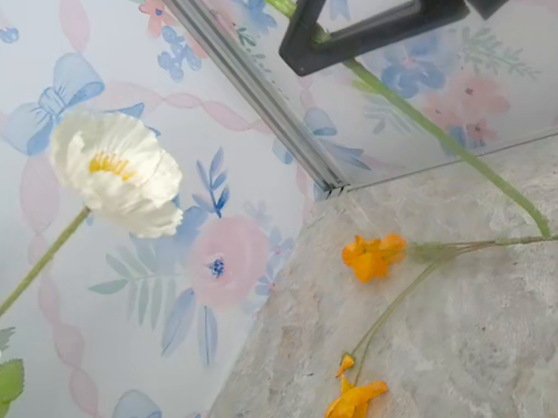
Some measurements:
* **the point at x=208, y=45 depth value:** 35.6 inches
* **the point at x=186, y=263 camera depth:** 33.1 inches
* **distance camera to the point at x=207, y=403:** 32.6 inches
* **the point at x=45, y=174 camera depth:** 29.1 inches
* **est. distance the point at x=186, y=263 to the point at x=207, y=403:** 7.1 inches
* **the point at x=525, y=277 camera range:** 21.6 inches
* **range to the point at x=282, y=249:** 37.4 inches
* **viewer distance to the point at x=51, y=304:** 28.6 inches
